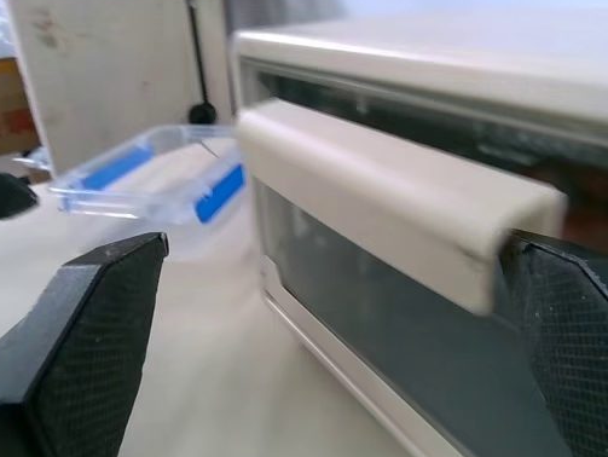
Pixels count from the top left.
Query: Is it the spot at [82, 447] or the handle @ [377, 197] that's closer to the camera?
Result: spot at [82, 447]
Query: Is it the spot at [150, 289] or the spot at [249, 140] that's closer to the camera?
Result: spot at [150, 289]
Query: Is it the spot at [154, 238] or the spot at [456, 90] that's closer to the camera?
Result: spot at [154, 238]
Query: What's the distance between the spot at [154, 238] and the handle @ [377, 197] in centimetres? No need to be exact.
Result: 6
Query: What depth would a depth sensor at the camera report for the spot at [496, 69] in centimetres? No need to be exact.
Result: 13
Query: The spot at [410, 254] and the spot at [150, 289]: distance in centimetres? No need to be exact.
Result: 6
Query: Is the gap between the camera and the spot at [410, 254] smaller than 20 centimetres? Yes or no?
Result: yes
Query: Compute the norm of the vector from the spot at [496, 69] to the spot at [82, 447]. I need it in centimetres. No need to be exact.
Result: 13
